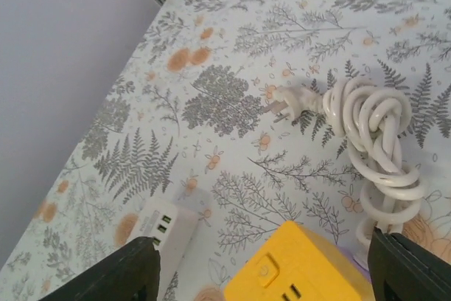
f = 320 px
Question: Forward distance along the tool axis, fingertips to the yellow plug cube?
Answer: 4.3cm

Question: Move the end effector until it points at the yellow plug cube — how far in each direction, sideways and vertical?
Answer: right: 1.4cm, then down: 6.0cm

